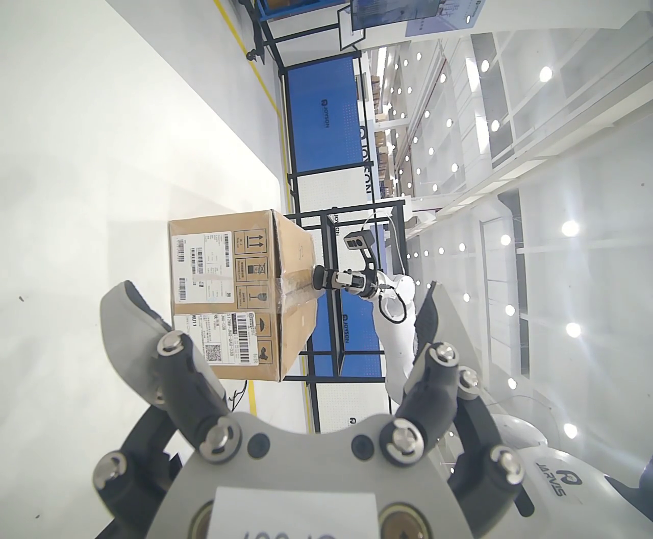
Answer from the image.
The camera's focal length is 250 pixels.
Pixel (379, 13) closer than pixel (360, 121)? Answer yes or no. yes
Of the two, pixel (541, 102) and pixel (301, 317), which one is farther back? pixel (541, 102)
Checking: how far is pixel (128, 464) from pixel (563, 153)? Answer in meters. 5.11 m
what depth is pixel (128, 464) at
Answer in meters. 0.06 m
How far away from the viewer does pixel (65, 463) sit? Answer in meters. 0.20 m
